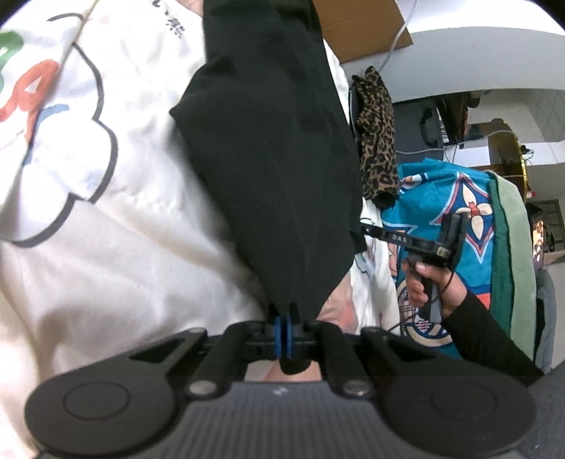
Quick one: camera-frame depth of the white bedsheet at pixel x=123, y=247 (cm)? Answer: 10.7 cm
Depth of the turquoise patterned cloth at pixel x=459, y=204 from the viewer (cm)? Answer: 54.8 cm
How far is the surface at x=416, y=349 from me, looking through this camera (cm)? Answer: 7.5 cm
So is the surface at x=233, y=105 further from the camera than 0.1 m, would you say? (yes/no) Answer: yes
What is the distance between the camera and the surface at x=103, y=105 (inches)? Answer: 4.0 in
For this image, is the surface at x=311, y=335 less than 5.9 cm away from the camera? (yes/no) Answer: no
